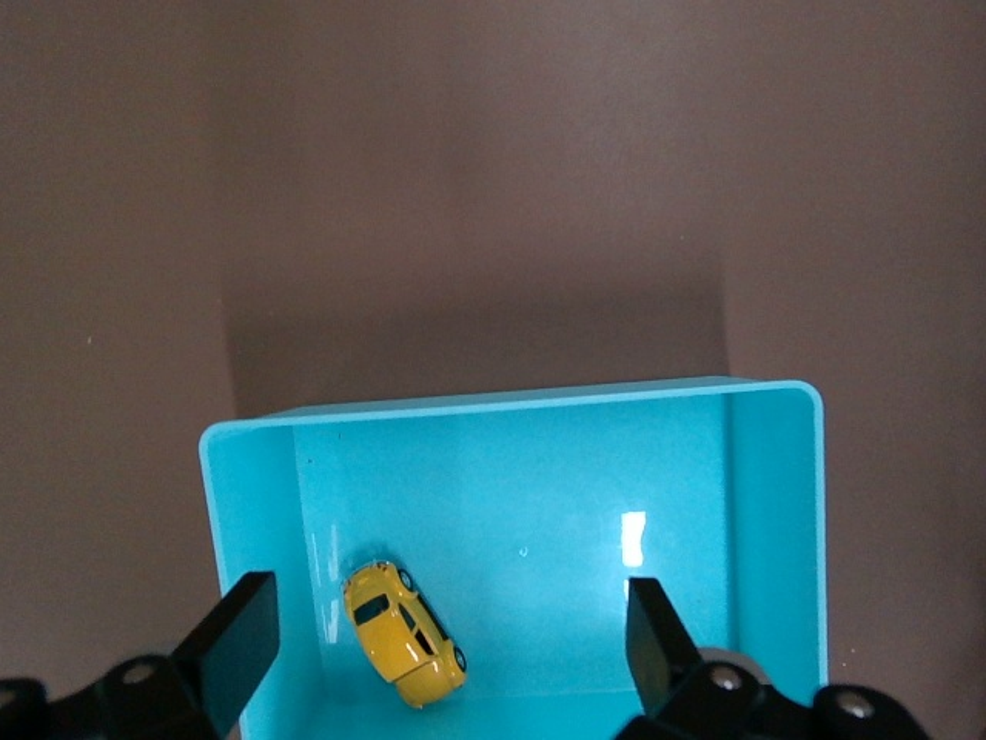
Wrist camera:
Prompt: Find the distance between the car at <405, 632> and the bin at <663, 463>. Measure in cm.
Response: 20.2 cm

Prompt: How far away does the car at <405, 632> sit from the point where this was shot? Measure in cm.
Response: 38.1 cm

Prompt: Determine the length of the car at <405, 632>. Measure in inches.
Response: 4.0 in

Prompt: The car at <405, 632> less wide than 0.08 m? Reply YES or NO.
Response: YES

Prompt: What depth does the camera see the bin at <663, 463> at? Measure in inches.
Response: 15.9 in

